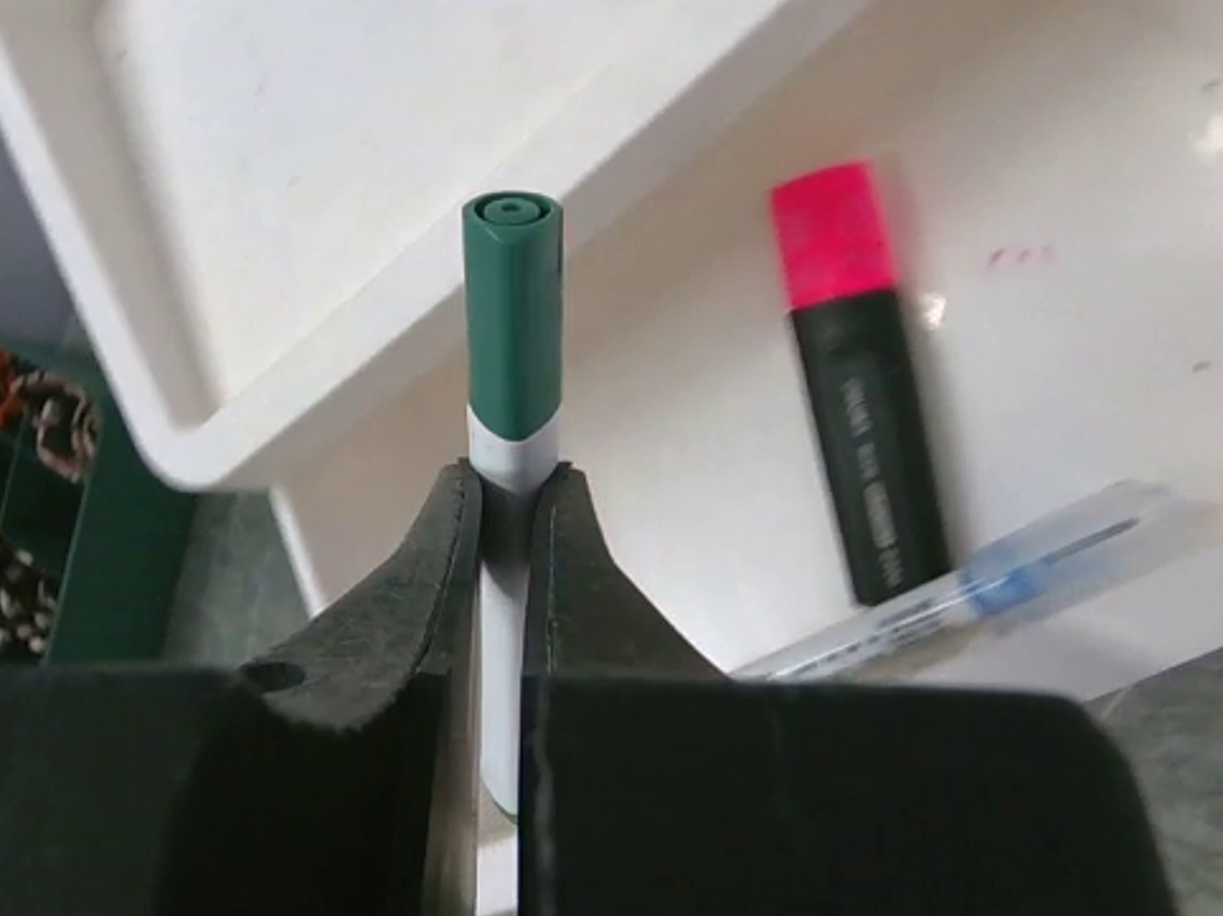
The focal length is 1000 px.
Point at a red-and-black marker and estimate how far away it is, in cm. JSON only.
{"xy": [828, 219], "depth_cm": 24.0}
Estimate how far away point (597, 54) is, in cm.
20.6
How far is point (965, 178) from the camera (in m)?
0.238
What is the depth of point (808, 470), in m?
0.253
